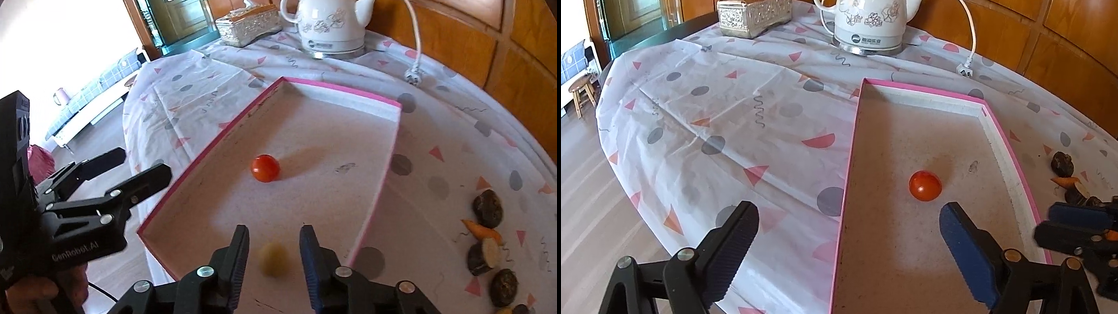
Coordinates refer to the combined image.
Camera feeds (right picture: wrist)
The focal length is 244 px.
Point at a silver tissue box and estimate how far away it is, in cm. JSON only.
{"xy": [755, 13], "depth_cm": 47.7}
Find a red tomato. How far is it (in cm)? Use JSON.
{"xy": [924, 185], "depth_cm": 20.8}
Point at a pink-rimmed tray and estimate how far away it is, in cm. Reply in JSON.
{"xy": [923, 92], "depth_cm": 32.8}
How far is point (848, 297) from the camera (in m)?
0.149
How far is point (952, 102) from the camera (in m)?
0.329
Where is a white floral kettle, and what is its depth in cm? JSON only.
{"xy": [870, 16], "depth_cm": 41.2}
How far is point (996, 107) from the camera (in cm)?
36.1
